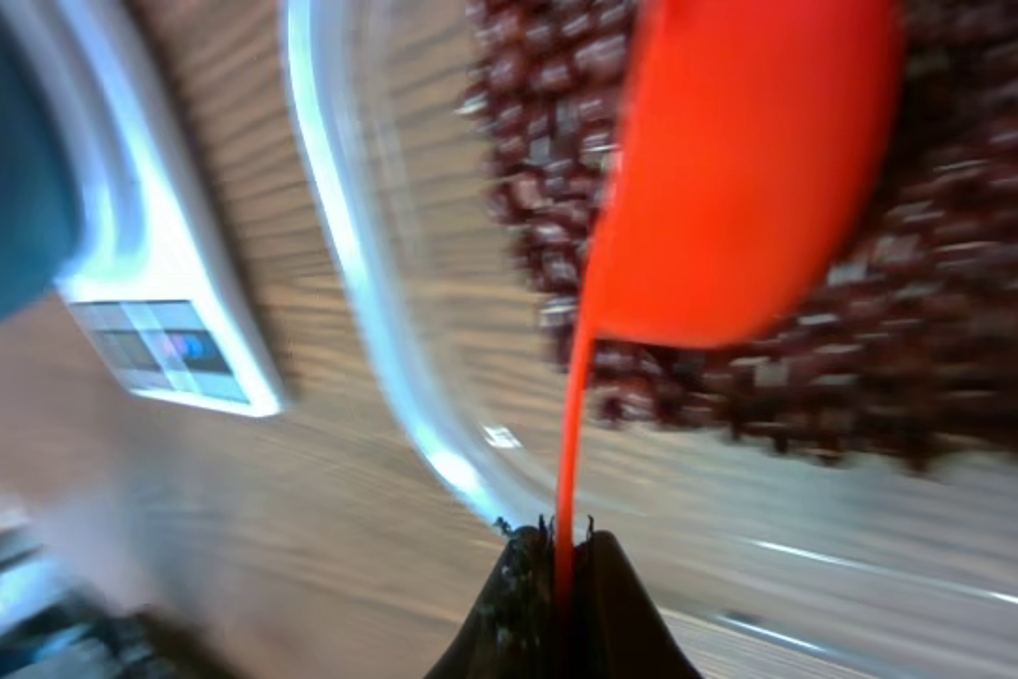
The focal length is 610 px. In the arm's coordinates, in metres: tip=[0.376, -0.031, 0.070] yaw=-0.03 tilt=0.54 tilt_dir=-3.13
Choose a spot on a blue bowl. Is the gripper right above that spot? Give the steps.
Blue bowl: pixel (31, 206)
Spot straight below the gripper: (741, 359)
Offset right in the picture ≈ -0.244 m
Offset up in the picture ≈ 0.019 m
Picture right, in the arm's axes = (cos(yaw), sin(yaw)) = (cos(-0.03), sin(-0.03)) = (1.000, -0.030)
Picture up, in the arm's axes = (-sin(yaw), cos(yaw)) = (0.030, 1.000)
Move = offset right · picture right + offset up · picture up = -0.244 · (1.000, -0.030) + 0.019 · (0.030, 1.000) = (-0.243, 0.026) m
Target = tip + move = (0.376, -0.031) + (-0.243, 0.026) = (0.133, -0.005) m
Length of the move = √((-0.243)² + 0.026²) = 0.244 m
Lined up (within 0.02 m)? 0.244 ≥ 0.02, so no
